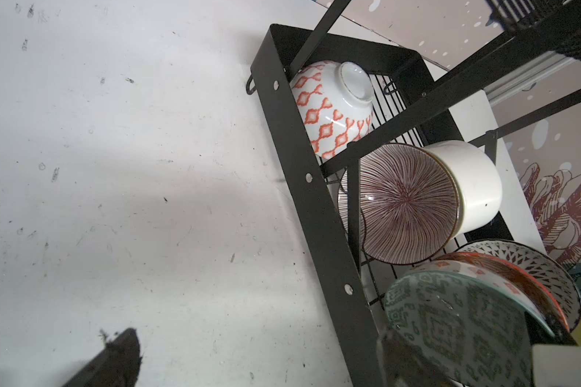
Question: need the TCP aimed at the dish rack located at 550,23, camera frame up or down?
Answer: up

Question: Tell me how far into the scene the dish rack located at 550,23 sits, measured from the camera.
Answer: approx. 9.2 centimeters

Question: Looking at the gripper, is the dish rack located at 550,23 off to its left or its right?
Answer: right

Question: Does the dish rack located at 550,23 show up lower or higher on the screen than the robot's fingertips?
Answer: higher

